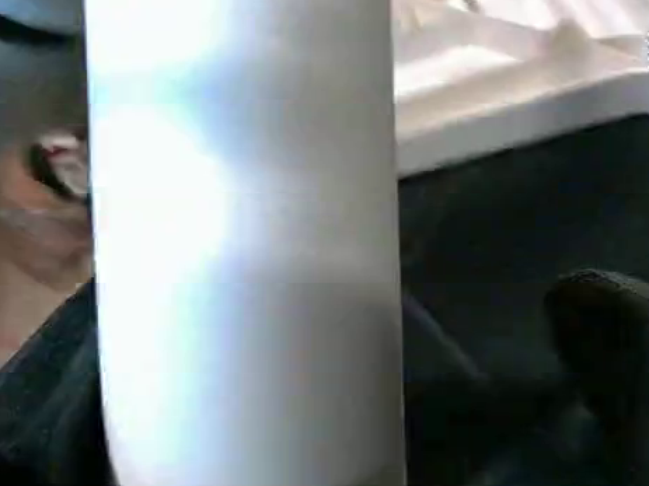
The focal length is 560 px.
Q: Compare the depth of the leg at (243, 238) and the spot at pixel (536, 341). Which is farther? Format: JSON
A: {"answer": "spot at pixel (536, 341)"}
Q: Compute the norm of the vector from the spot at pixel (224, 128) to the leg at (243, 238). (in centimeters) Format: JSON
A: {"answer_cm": 1.2}
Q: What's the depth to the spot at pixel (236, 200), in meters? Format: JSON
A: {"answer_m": 0.061}
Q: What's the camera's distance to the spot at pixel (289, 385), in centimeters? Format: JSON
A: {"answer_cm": 6.3}
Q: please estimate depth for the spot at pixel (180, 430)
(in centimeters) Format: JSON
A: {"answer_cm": 6.3}
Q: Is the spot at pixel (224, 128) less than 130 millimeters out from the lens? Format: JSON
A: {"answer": true}
